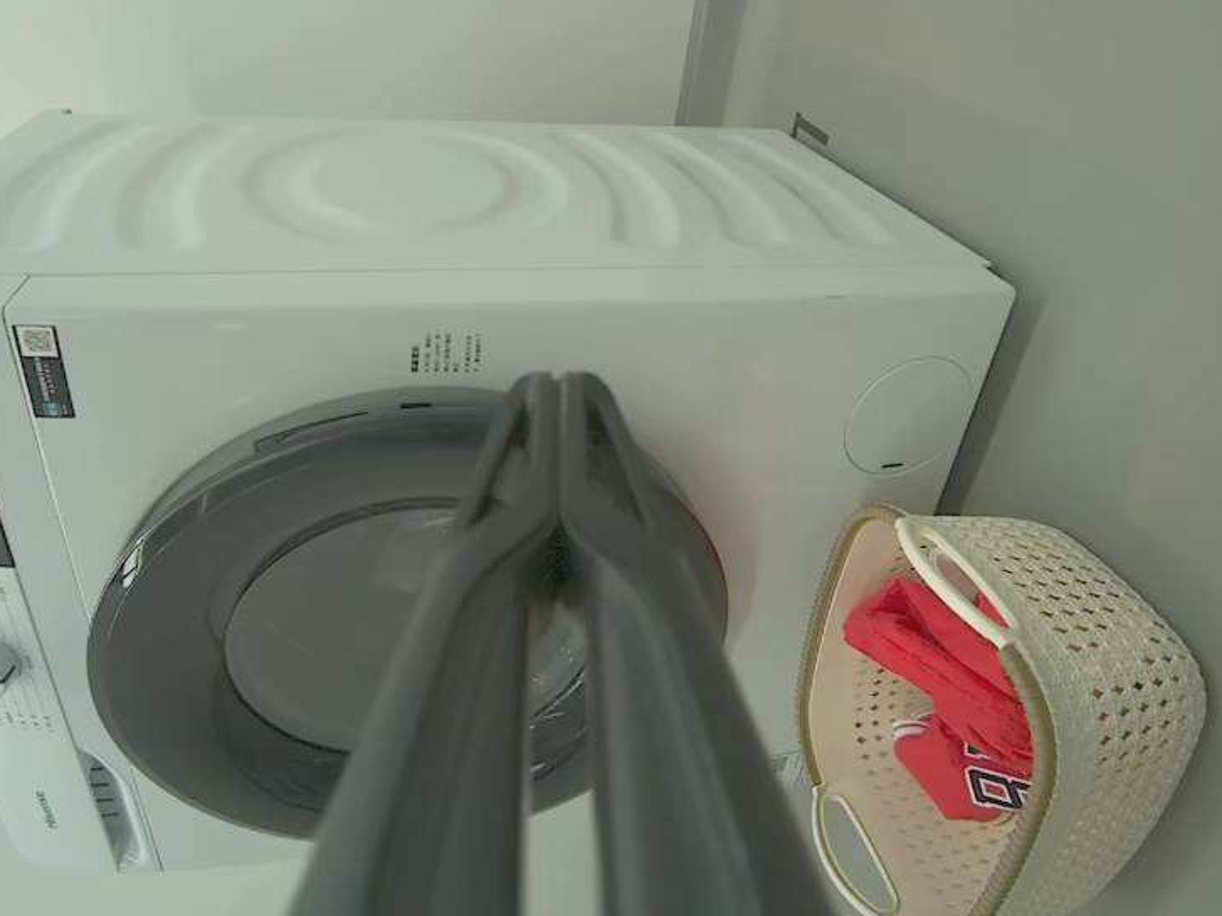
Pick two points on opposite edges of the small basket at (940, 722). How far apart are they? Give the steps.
Real size ≈ 26.6 cm
Opposite edges: (800, 710), (1192, 744)
Apparent size = sqrt((1192 - 800)^2 + (744 - 710)^2) = 393 px
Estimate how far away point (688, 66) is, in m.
1.068
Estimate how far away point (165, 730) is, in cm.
64.7
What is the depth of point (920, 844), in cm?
62.0
